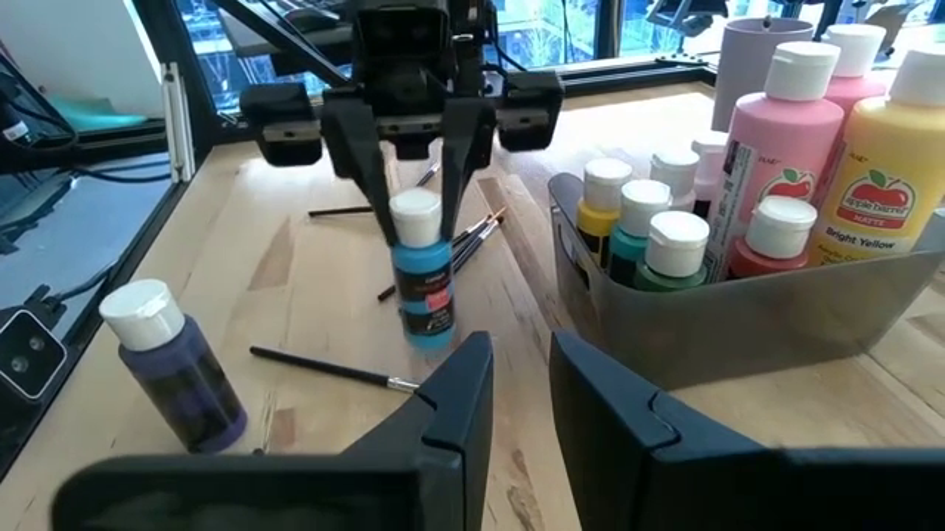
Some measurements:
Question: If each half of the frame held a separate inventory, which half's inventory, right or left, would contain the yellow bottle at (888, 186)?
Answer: right

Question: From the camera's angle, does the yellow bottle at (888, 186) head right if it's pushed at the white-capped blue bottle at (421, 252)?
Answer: no

